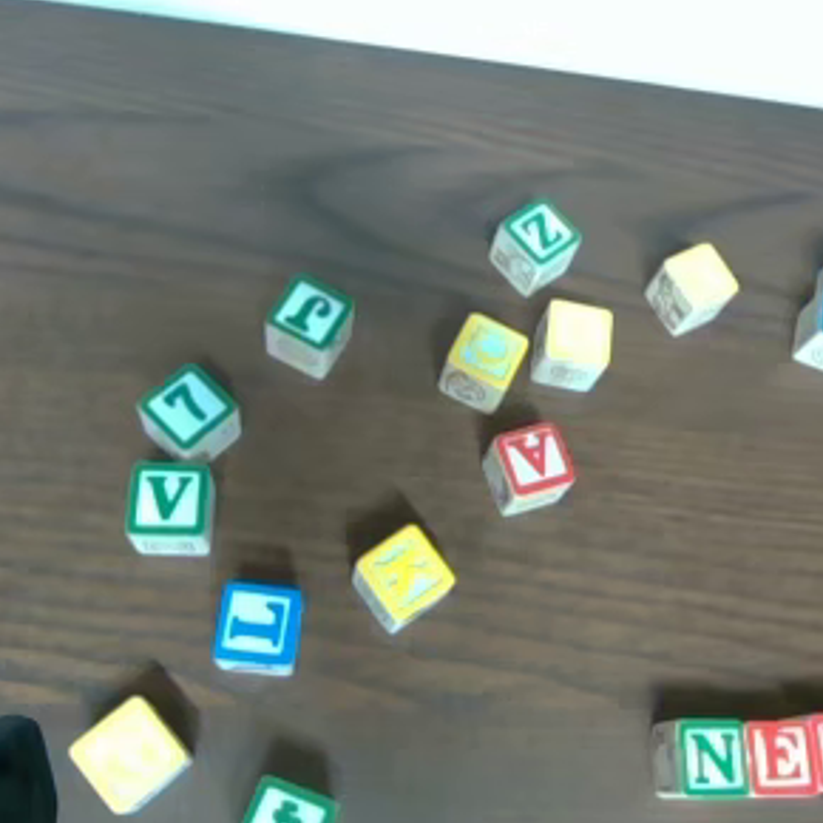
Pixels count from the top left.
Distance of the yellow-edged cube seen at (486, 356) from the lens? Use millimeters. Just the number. 416
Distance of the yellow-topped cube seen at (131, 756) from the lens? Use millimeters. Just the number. 330
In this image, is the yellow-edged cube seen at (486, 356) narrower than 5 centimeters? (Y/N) Y
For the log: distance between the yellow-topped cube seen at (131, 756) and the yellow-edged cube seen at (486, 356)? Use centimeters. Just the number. 21.6
